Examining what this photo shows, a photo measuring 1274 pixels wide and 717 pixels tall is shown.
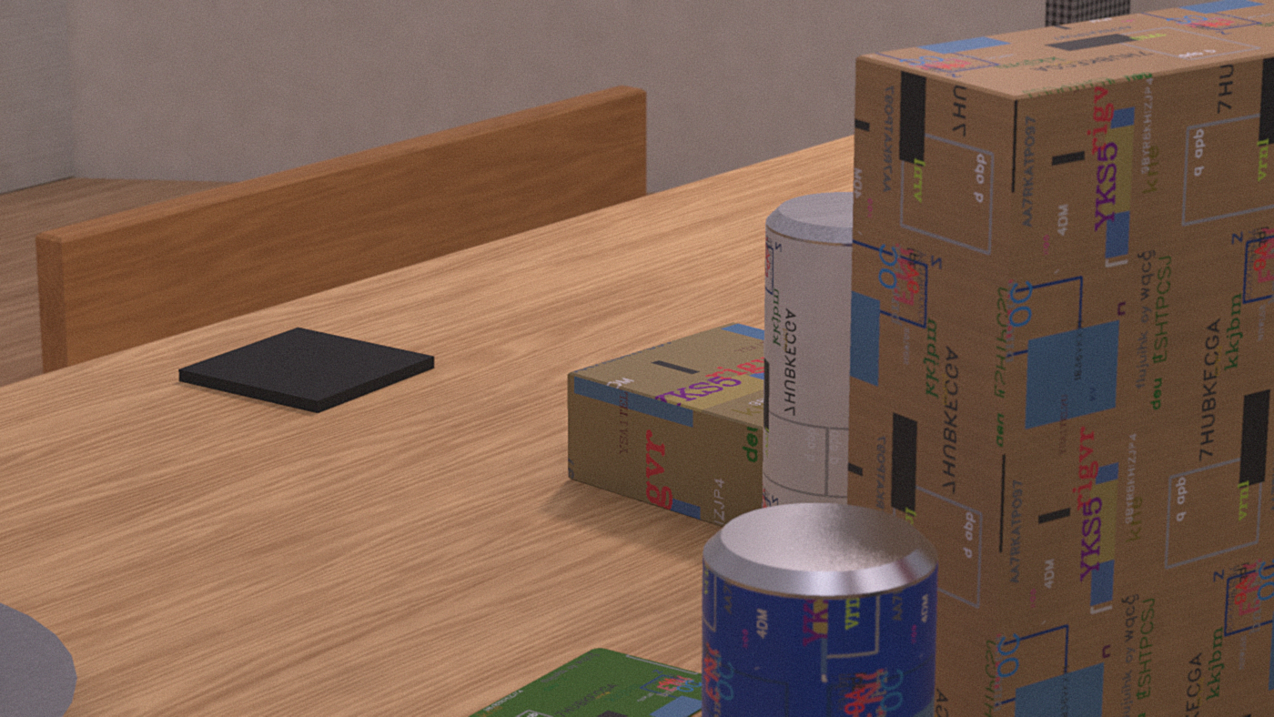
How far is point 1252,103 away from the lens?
82.8 centimetres

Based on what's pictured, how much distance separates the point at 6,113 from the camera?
4.34m

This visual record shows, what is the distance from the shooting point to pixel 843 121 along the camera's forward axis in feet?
14.16

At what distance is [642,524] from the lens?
1.13m

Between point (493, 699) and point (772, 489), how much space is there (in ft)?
0.38

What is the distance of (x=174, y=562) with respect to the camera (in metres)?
1.09

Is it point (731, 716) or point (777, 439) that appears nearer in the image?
point (731, 716)

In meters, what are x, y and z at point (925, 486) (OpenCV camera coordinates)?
(0.074, 0.033, 0.833)

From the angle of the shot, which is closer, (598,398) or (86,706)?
(86,706)

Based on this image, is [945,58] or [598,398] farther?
[598,398]

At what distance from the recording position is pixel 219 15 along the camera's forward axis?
4.37 meters

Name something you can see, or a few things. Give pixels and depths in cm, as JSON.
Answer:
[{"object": "tile", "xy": [307, 369], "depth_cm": 128.8}]

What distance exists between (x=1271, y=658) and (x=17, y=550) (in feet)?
1.46

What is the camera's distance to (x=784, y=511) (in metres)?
0.74

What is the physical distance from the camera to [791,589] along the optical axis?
70.7 cm

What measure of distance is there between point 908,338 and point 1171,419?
0.238ft

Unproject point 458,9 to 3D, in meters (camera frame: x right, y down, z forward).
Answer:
(-0.239, -0.466, 4.328)

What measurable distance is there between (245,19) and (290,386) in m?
3.16
